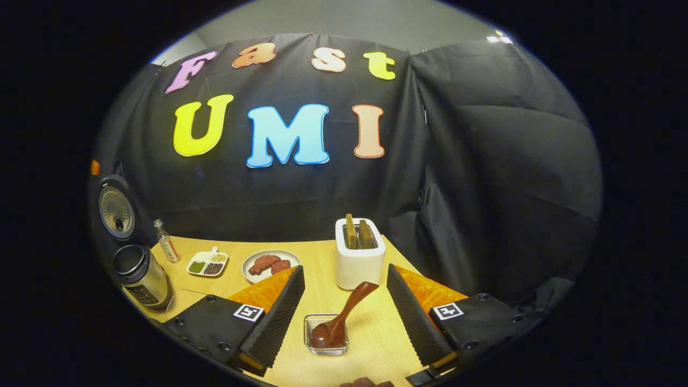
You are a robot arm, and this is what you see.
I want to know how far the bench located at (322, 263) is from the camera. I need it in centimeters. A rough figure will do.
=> The distance from the camera to the bench located at (322, 263) is 58 centimetres.
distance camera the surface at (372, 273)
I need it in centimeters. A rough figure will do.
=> The camera is separated from the surface at (372, 273) by 41 centimetres.
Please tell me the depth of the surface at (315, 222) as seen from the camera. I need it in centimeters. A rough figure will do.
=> Judging by eye, the surface at (315, 222) is 83 centimetres from the camera.
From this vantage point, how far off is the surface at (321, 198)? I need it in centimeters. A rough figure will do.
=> The surface at (321, 198) sits 82 centimetres from the camera.
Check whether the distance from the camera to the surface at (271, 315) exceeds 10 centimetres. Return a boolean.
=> false
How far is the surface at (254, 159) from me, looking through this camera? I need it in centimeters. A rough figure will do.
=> The surface at (254, 159) lies at roughly 68 centimetres from the camera.
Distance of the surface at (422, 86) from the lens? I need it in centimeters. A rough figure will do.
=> From the lens, the surface at (422, 86) is about 84 centimetres away.
